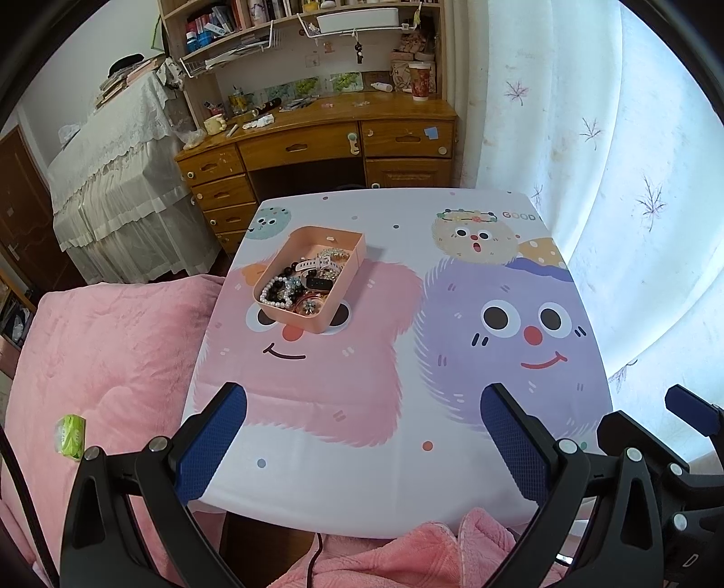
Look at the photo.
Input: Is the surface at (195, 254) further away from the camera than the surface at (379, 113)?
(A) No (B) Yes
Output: (B) Yes
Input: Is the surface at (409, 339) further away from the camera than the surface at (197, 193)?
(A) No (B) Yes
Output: (A) No
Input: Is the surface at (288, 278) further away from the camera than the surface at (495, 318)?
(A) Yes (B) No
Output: (A) Yes
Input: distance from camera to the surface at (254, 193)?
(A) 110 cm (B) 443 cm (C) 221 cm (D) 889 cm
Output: (A) 110 cm
